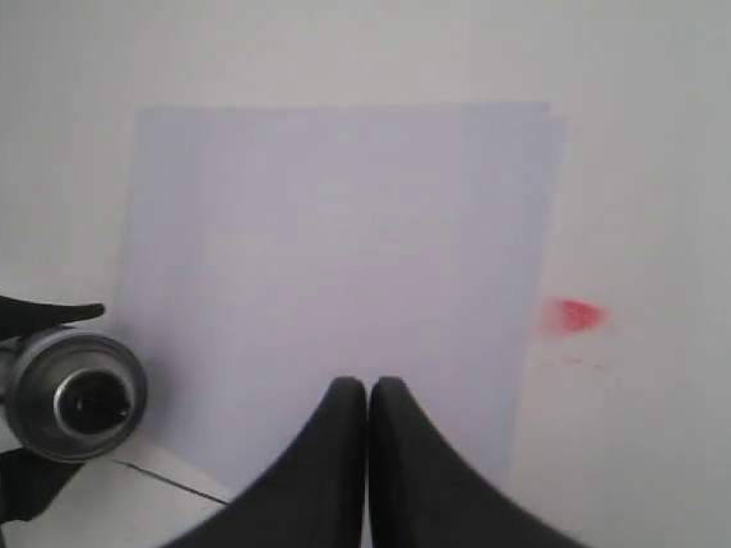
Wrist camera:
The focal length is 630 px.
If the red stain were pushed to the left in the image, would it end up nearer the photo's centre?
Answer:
Yes
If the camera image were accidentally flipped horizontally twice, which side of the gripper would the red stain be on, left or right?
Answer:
Right
